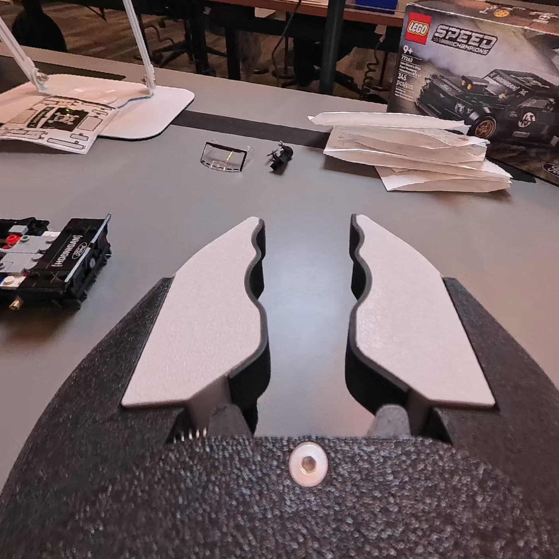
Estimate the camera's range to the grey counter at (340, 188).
Approximately 31.7 centimetres.
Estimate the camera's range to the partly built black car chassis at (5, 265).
Approximately 21.1 centimetres.
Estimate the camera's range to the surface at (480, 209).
Approximately 30.2 centimetres.
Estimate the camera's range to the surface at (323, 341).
Approximately 20.8 centimetres.
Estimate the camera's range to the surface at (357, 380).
Approximately 7.6 centimetres.
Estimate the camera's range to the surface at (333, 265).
Approximately 25.0 centimetres.
